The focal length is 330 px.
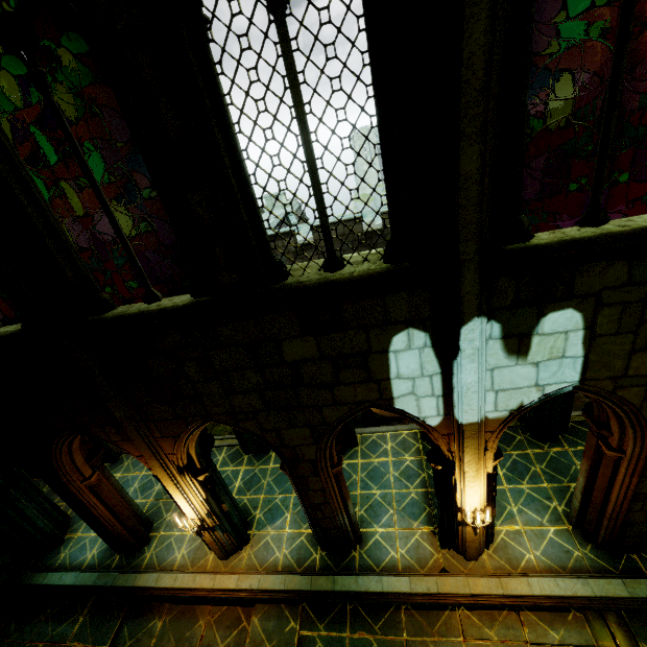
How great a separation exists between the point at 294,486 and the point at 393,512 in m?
3.27

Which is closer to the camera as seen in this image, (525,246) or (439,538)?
(525,246)

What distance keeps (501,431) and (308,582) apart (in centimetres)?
561

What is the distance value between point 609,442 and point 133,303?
842cm

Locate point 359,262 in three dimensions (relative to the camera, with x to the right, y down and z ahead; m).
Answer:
(0.50, -0.85, 4.63)

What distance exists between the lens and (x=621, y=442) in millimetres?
5672

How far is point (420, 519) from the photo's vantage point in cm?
834

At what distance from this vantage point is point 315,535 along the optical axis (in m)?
7.88

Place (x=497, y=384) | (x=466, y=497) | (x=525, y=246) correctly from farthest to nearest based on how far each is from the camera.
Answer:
(x=466, y=497), (x=497, y=384), (x=525, y=246)

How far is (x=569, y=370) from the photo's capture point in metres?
4.77

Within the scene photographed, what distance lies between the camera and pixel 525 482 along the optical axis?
8.53 metres

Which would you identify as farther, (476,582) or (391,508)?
(391,508)

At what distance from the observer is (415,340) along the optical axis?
475cm

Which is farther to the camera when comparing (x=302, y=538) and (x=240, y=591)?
(x=302, y=538)

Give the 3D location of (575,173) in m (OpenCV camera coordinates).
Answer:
(16.85, -10.02, 22.32)

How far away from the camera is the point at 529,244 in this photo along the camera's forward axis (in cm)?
389

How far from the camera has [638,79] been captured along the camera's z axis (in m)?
20.7

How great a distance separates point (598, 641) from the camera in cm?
618

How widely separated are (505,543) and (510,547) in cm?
12

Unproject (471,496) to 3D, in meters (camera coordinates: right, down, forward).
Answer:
(2.74, 3.20, 6.20)

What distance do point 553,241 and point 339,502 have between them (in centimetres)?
620

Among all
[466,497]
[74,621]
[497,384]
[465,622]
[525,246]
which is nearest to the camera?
[525,246]

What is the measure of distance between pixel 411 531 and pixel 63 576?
9.33 m
